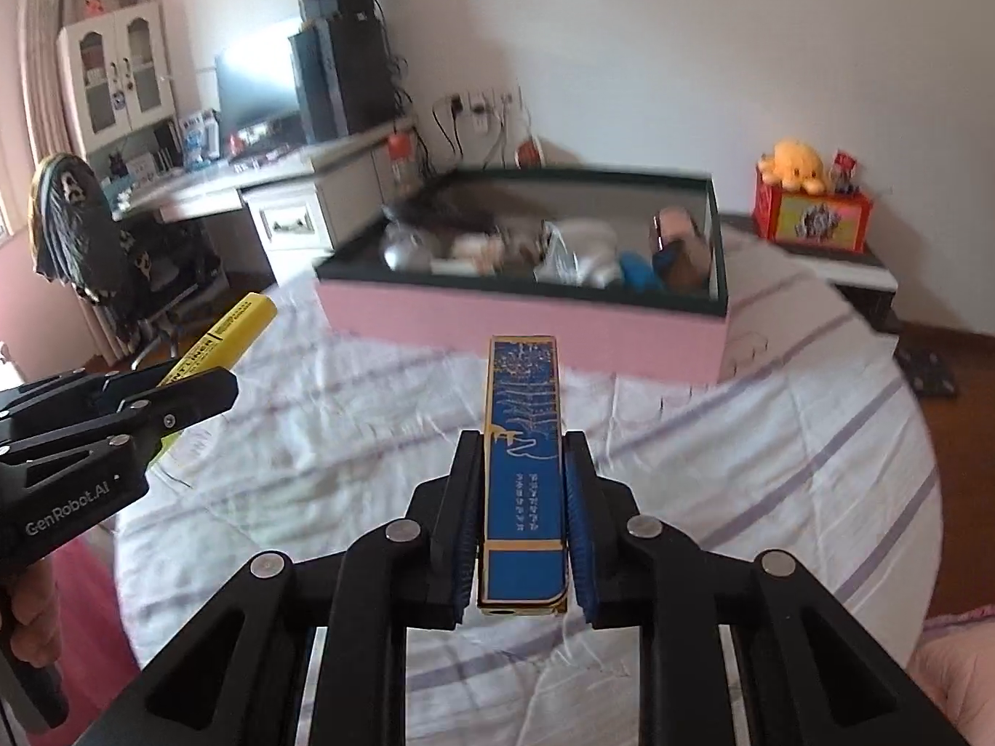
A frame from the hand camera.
To hide the part of the pink storage box at (662, 336), which half of the photo should you cover, the left or right? -> Right.
Suppose a gap were cut just big enough for the blue patterned box at (525, 566) to drop through. Could the yellow plush be dropped through it? -> No.
Suppose you set the blue patterned box at (525, 566) and the yellow plush one over the other. Which one could fully conceal the other beneath it, the yellow plush or the blue patterned box at (525, 566)? -> The yellow plush.
If this photo were rotated 180 degrees, would the yellow plush end up left of centre? -> Yes.
